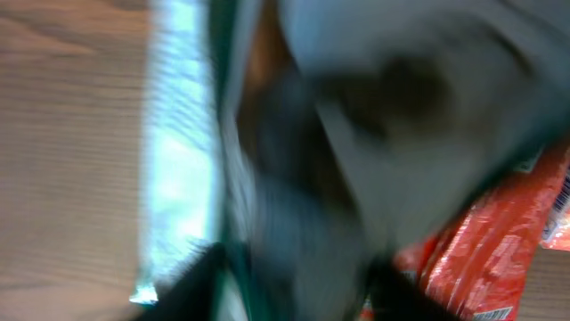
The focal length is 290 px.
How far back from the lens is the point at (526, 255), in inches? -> It's 4.8 in away.
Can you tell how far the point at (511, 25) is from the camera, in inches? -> Roughly 4.4 in.
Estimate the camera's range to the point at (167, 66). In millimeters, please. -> Around 134 mm.
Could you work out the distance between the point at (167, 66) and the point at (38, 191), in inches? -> Roughly 5.0 in.
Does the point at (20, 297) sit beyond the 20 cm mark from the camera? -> Yep.
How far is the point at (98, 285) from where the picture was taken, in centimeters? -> 22.1 cm, roughly.
